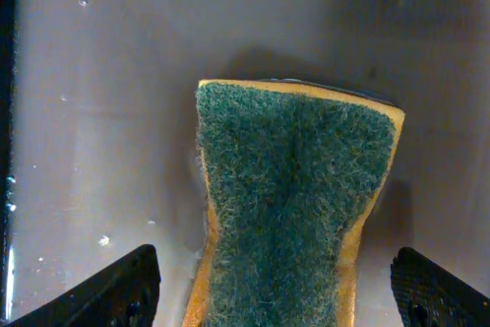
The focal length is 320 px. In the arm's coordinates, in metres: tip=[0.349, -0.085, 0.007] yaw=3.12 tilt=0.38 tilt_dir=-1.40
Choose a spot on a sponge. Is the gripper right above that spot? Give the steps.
Sponge: pixel (293, 189)
Where the gripper would land: (273, 263)
Gap right in the picture ≈ 0.006 m
Gap up in the picture ≈ 0.024 m
Picture right, in the arm's axes = (cos(yaw), sin(yaw)) = (cos(3.12), sin(3.12)) = (-1.000, 0.022)
Picture up, in the arm's axes = (-sin(yaw), cos(yaw)) = (-0.022, -1.000)
Move = gap right · picture right + gap up · picture up = 0.006 · (-1.000, 0.022) + 0.024 · (-0.022, -1.000) = (-0.007, -0.024) m
New position = tip + move = (0.349, -0.085) + (-0.007, -0.024) = (0.342, -0.109) m
Length of the move = √((-0.007)² + (-0.024)²) = 0.025 m
Lined up (within 0.02 m)? 0.025 ≥ 0.02, so no
